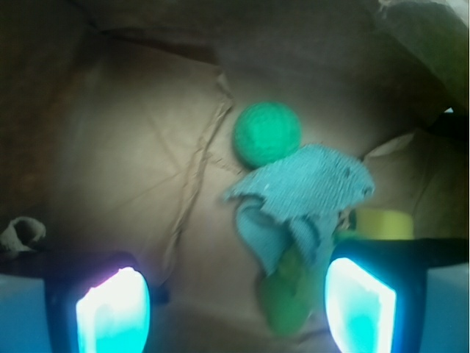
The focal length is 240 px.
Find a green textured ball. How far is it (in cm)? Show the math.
Pixel: (268, 130)
Edges: (233, 144), (298, 120)
Size in the image = √((298 − 233)² + (144 − 120)²) = 69 px
Actual size ≈ 4.1 cm
Distance = focal length × actual size / size in the image = 240 × 4.1 / 69 = 14.3 cm
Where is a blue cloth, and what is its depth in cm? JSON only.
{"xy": [296, 196], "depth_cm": 13.2}
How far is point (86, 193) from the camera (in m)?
0.161
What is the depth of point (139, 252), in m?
0.159
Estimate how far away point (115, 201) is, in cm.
16.2
